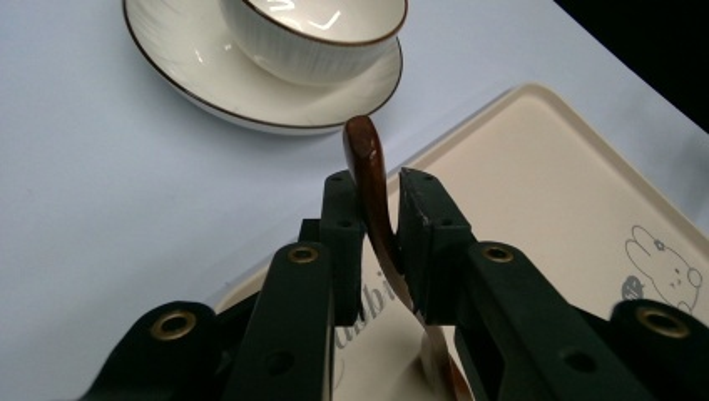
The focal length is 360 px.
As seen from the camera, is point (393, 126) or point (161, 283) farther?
point (393, 126)

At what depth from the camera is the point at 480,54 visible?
0.367 metres

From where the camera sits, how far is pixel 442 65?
33.6cm

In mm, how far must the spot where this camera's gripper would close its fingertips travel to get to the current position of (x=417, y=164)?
146

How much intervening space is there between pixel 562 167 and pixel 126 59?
13.76 inches

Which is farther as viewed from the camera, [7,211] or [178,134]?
[178,134]

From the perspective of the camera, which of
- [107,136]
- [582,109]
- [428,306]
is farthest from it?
[582,109]

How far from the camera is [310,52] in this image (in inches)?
7.54

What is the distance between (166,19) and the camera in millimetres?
232

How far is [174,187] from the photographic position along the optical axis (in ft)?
0.653

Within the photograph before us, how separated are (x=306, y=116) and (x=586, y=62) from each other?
0.393 m

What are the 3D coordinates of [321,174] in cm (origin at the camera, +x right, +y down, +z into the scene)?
(-2.1, -1.7, 23.6)

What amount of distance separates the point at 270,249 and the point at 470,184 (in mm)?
157

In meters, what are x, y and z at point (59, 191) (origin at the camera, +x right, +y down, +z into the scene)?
(-0.146, -0.005, 0.178)

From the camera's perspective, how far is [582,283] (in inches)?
10.48

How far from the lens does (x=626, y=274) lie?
28.7cm

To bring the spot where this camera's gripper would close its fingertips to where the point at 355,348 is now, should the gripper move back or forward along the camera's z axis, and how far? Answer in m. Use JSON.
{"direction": "forward", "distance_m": 0.075}

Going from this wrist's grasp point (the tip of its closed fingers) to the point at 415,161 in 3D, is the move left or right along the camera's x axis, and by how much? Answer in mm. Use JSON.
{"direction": "right", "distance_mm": 32}

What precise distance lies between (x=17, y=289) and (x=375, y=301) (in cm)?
16.5

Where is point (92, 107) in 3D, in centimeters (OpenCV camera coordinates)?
(-14.9, -5.3, 20.4)

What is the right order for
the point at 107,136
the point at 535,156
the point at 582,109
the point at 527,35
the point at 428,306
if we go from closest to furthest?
the point at 428,306 < the point at 107,136 < the point at 535,156 < the point at 582,109 < the point at 527,35

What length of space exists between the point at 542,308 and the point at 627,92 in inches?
20.31

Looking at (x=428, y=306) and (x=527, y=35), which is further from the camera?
(x=527, y=35)

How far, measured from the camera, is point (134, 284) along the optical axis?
0.171 m

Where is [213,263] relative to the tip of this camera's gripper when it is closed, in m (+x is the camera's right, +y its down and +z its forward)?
(-0.083, 0.025, 0.074)

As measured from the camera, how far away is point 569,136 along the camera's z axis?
35.1 cm
